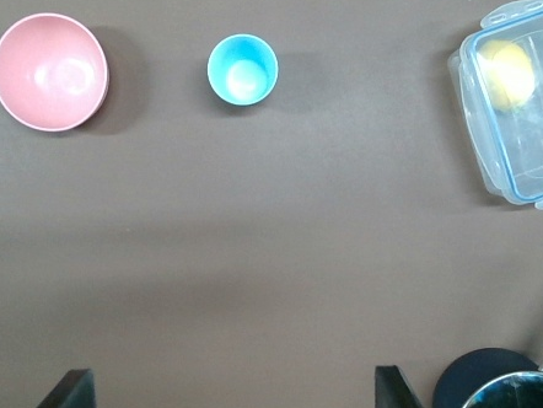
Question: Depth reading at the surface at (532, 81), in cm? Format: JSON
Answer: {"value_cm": 55.9}

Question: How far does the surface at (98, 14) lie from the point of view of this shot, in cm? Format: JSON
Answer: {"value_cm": 58.9}

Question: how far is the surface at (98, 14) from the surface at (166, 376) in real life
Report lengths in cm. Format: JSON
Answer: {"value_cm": 47.7}

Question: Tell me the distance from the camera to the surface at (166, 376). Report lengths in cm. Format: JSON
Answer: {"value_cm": 63.4}

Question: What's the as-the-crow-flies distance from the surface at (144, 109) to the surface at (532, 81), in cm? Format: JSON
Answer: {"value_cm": 47.3}

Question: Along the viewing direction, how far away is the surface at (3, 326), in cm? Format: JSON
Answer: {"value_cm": 62.9}

